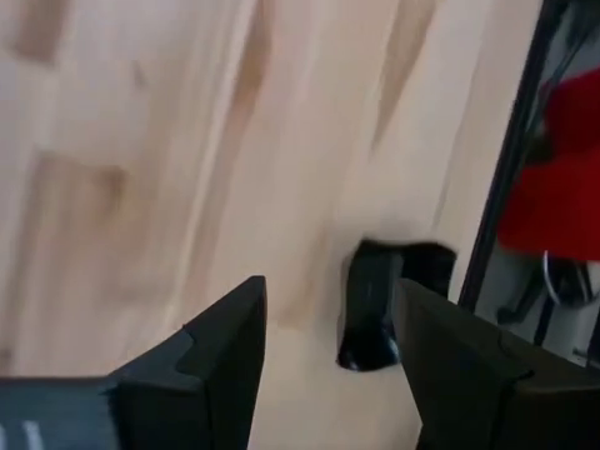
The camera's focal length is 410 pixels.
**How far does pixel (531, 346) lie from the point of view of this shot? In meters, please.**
0.069 meters

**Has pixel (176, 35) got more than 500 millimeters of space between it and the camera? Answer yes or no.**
No

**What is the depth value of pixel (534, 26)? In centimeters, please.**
34.3 centimeters

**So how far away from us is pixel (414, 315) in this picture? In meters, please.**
0.090 meters

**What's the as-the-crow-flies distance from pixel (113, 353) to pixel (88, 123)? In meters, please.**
0.129 meters

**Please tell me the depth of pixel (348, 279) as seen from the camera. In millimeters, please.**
273 millimeters

